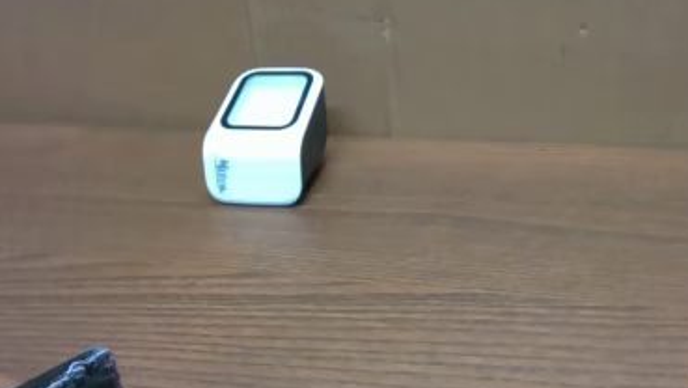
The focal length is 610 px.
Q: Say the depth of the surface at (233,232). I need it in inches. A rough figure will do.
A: 20 inches
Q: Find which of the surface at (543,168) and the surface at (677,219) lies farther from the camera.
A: the surface at (543,168)
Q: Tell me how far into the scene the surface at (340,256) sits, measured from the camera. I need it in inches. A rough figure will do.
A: 18 inches
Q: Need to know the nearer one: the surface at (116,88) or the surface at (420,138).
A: the surface at (420,138)
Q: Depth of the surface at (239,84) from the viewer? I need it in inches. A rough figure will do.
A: 23 inches
